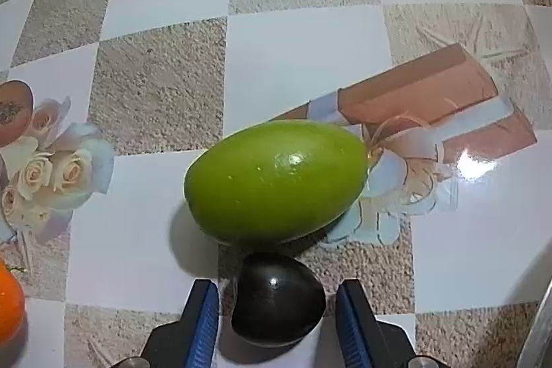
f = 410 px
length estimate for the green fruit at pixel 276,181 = 0.06 meters.
